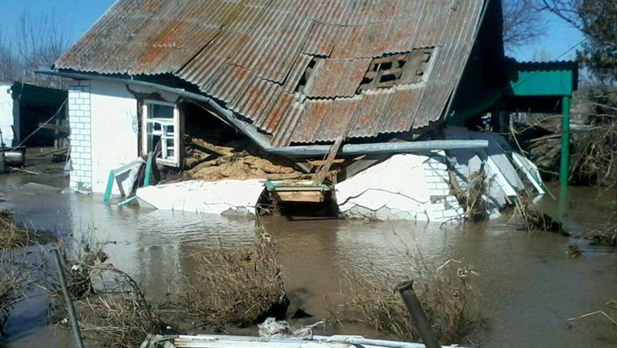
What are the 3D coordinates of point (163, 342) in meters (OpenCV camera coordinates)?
(-1.16, 1.35, 5.41)

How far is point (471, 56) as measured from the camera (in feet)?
51.9

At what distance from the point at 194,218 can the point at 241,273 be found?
253 inches

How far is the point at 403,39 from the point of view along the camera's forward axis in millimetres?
15039

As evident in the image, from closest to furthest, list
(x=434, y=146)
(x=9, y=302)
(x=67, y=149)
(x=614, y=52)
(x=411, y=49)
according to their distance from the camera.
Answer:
(x=9, y=302) < (x=434, y=146) < (x=411, y=49) < (x=614, y=52) < (x=67, y=149)

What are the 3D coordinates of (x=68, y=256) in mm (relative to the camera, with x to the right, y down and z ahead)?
(-3019, 1040, 8531)

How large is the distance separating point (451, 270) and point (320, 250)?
2.37m

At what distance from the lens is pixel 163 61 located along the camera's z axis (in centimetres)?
1493

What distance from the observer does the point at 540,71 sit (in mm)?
17344

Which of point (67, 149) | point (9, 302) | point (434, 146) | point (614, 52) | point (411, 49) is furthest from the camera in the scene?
point (67, 149)

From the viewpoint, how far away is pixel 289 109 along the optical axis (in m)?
14.6

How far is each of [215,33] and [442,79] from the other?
570 centimetres

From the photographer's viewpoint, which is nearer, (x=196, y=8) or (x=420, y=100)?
(x=420, y=100)

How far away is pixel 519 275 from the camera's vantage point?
8.52m

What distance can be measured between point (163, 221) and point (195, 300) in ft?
19.6

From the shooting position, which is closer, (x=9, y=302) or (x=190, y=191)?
(x=9, y=302)

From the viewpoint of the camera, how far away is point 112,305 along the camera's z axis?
5992 mm

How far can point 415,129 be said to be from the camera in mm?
12961

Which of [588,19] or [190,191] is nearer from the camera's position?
[190,191]

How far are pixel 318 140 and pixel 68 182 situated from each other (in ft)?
27.4

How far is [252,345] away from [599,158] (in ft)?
19.9

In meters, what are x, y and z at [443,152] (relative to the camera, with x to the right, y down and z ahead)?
(2.57, -0.41, 12.89)

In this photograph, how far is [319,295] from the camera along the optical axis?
24.8 ft
